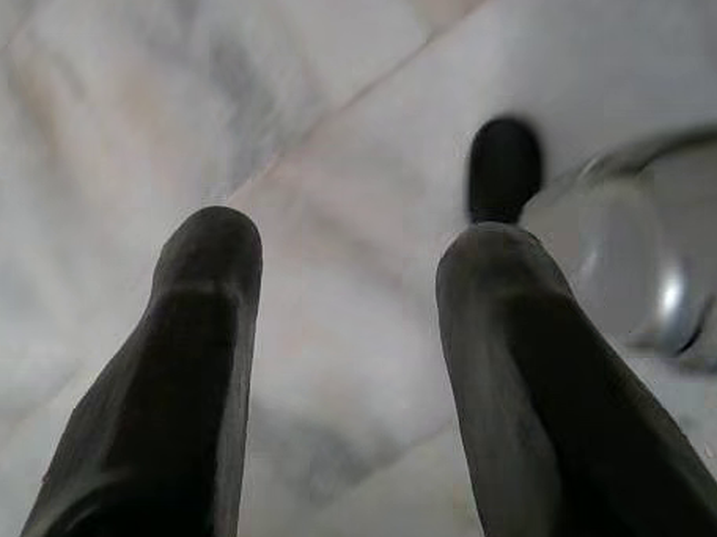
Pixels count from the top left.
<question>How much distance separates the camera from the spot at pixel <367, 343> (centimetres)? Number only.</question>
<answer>65.8</answer>
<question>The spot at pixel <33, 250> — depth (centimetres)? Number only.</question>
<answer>67.3</answer>
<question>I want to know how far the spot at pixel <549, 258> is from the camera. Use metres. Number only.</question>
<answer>0.097</answer>
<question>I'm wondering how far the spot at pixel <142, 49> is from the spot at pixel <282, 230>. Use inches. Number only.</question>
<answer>9.2</answer>
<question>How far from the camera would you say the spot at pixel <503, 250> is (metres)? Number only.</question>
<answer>0.092</answer>
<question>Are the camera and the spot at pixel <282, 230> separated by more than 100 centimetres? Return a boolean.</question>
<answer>false</answer>
